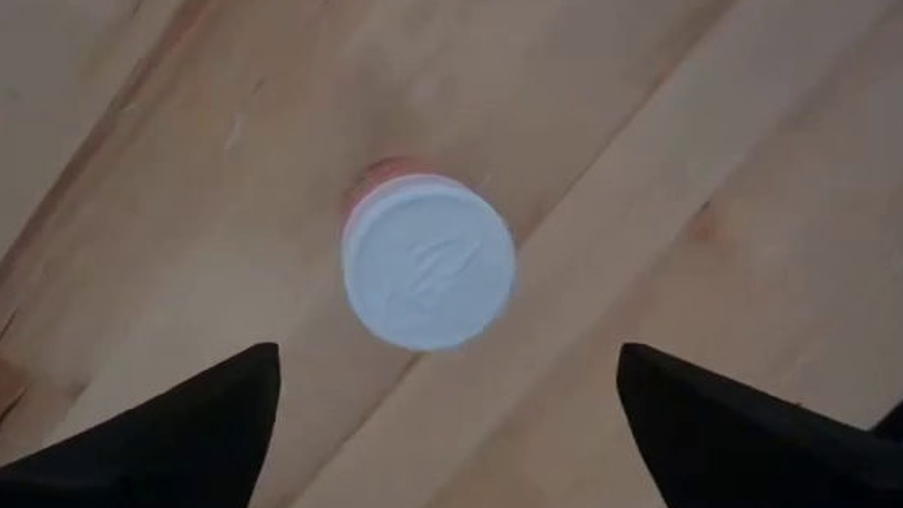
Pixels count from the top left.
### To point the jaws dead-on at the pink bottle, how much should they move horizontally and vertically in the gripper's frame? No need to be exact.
0.01 meters left / 0.02 meters up

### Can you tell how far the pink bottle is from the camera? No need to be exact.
0.12 meters

